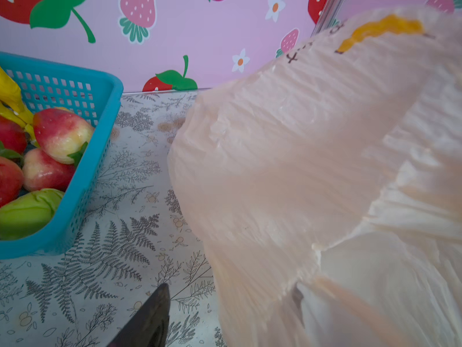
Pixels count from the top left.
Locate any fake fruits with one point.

(53, 135)

